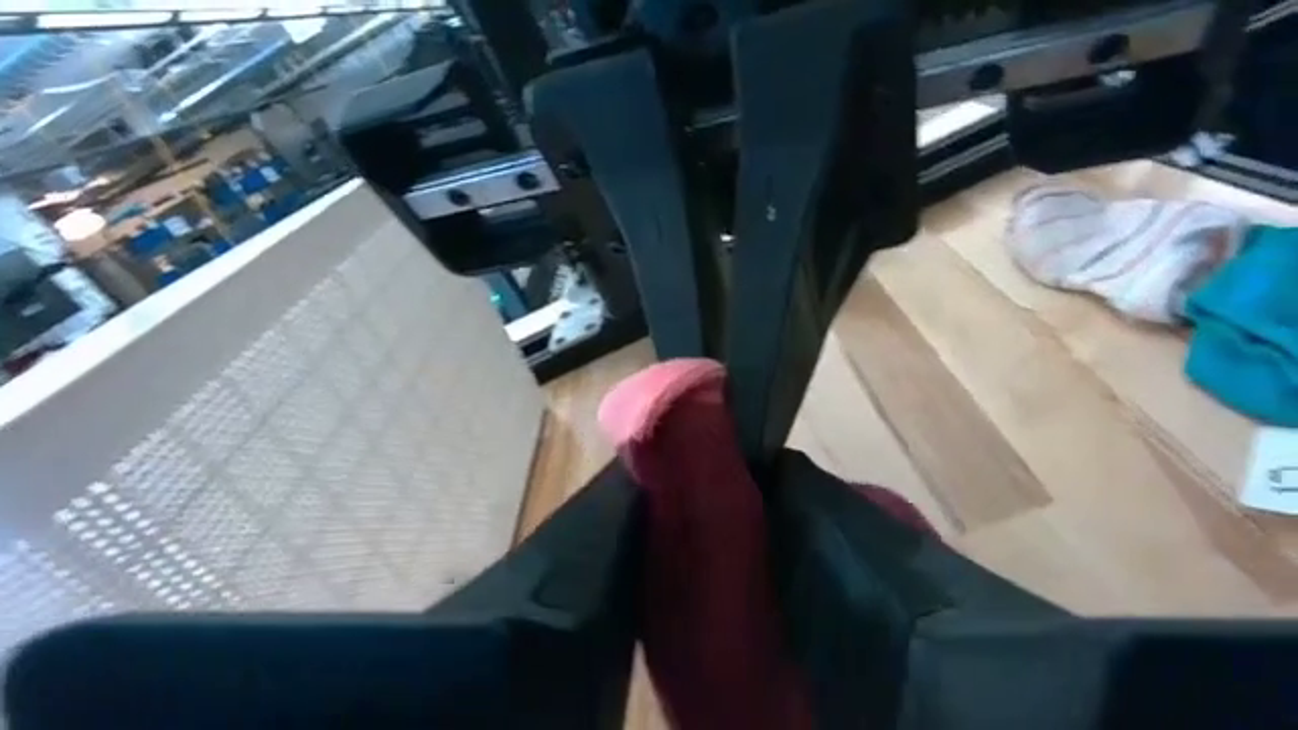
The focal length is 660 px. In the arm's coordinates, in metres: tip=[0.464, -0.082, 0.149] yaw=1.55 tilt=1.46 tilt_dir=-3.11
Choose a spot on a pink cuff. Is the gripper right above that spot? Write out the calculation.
Pink cuff: at (660, 396)
Where the gripper would land: below the picture
Error right in the picture ≈ 0.002 m
Error up in the picture ≈ -0.010 m, ignoring height (the point only appears above the landing spot because of the viewpoint)
Picture right, in the arm's axes = (cos(yaw), sin(yaw)) = (cos(1.55), sin(1.55)) = (0.021, 1.000)
Picture up, in the arm's axes = (-sin(yaw), cos(yaw)) = (-1.000, 0.021)
Move = error right × picture right + error up × picture up = 0.002 × (0.021, 1.000) + (-0.010) × (-1.000, 0.021) = (0.010, 0.002) m
Target = tip + move = (0.464, -0.082) + (0.010, 0.002) = (0.474, -0.080) m
Length of the move = √(0.010² + 0.002²) = 0.010 m
Lined up (within 0.02 m)? 0.010 < 0.02, so yes
